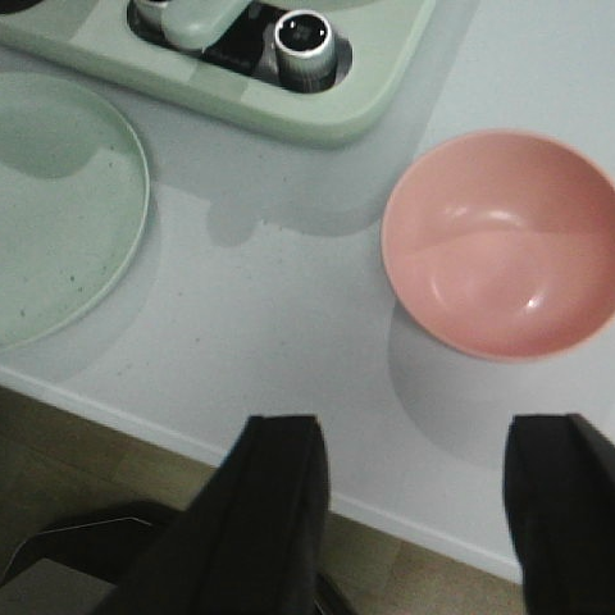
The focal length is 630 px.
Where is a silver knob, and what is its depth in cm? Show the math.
Pixel: (304, 32)
Edges: (276, 54), (335, 47)
Apparent span = √((335 − 276)² + (54 − 47)²) = 59 px
True span ≈ 3.2 cm
Depth = focal length × true span ÷ apparent span = 630 × 3.2 ÷ 59 = 34.2 cm
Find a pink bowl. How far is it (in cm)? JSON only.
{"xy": [509, 236], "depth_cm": 37.9}
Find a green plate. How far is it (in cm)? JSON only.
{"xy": [69, 159], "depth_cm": 39.5}
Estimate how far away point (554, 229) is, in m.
0.38
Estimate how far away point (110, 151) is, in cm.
39.7
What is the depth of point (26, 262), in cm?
37.2
